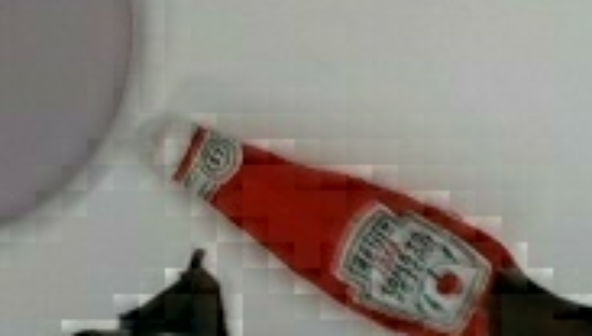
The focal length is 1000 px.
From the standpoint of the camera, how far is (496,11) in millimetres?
594

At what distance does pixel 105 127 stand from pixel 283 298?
140 mm

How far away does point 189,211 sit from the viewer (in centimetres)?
56.6

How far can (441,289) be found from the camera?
0.54m

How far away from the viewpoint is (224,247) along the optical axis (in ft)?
1.86

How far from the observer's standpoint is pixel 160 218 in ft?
1.85

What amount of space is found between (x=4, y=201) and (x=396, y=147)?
8.83 inches

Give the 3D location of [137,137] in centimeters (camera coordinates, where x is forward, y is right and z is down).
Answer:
(56.2, -9.0, -1.7)

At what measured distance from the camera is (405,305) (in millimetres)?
540

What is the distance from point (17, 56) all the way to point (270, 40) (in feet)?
0.47

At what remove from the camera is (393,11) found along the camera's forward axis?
584 millimetres

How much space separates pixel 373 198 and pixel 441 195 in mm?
52

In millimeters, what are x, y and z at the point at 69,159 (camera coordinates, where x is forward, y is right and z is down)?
(547, -126, -4)

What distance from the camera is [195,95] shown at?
566mm

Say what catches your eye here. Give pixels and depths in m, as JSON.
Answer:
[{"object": "Ketchup", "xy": [347, 237], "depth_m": 0.546}]
